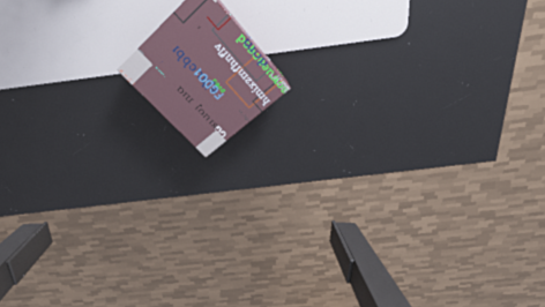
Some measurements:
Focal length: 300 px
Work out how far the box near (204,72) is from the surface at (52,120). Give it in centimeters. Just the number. 22.3
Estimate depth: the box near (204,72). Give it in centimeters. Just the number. 30.3
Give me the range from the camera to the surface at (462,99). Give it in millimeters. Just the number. 394
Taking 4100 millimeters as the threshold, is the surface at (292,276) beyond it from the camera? No.
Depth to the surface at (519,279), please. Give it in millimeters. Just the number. 1780
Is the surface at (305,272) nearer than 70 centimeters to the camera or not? No.
